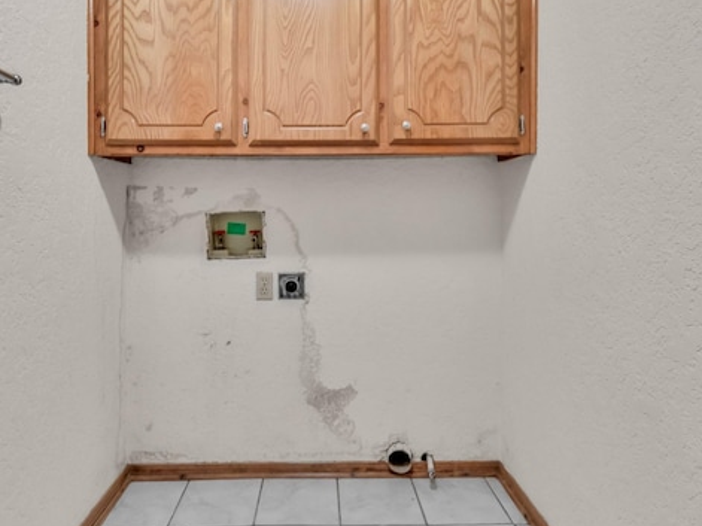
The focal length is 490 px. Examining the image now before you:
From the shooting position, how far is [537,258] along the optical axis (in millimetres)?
1629

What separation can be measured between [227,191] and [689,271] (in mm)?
1521

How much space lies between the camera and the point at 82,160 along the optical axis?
1523 mm

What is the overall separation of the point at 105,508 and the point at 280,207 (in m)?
1.25

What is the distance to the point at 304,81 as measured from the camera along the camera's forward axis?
5.38 feet

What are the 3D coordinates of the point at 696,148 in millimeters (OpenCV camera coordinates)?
(622, -206, 937)

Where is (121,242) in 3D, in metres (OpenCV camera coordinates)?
(-0.89, -0.08, 1.85)

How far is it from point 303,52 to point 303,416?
53.3 inches

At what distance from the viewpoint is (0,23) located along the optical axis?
113 cm

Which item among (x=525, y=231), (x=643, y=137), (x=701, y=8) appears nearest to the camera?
(x=701, y=8)

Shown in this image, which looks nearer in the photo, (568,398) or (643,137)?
(643,137)

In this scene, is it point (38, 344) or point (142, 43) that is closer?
point (38, 344)

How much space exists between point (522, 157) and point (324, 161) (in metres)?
0.73

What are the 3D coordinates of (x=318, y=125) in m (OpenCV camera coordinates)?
(-0.11, -0.45, 1.65)

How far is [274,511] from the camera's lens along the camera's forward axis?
5.48ft

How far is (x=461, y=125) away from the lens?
167 cm

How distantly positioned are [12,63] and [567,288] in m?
1.56

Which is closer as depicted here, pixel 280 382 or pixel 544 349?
pixel 544 349

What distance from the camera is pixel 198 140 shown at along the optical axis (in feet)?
5.31

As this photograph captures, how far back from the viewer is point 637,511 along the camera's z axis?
1.10 meters

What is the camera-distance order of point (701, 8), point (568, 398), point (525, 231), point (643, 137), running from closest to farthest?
point (701, 8) < point (643, 137) < point (568, 398) < point (525, 231)

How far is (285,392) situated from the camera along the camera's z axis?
6.43ft

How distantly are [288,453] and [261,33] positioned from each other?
1.56m
